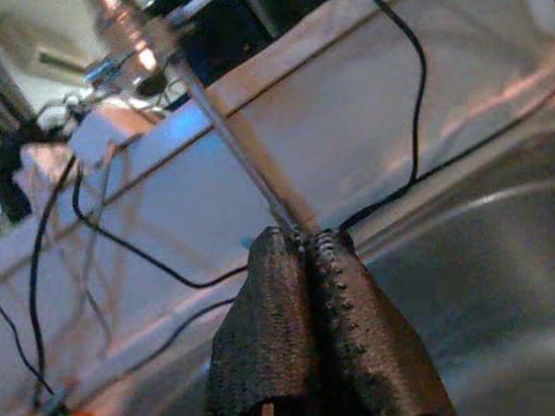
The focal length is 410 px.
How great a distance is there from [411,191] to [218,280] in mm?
246

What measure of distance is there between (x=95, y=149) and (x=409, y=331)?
439 mm

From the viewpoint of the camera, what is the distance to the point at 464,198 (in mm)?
402

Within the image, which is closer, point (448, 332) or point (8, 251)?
point (448, 332)

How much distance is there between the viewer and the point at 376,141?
47.8 cm

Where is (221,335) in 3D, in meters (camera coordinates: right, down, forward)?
(-0.009, 0.022, 0.068)

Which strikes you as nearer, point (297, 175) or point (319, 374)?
point (319, 374)

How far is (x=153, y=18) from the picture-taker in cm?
24.1

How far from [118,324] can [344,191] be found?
335 mm

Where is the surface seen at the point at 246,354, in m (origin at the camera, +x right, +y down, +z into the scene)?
(-0.005, 0.023, 0.062)

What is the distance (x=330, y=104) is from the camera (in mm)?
467

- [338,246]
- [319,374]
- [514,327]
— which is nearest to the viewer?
[319,374]

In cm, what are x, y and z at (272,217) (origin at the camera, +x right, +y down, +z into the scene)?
(-0.6, 1.2, 48.9)

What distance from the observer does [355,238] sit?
1.520 feet

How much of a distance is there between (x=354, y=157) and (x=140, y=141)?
0.816ft

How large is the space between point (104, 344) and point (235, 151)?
31.5cm

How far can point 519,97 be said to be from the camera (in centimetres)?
46.8

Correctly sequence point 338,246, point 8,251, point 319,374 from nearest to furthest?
point 319,374 → point 338,246 → point 8,251

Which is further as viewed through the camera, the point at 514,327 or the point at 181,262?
the point at 181,262

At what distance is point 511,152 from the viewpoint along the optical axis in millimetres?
419

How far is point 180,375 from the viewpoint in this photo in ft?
1.42

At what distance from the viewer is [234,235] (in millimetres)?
493
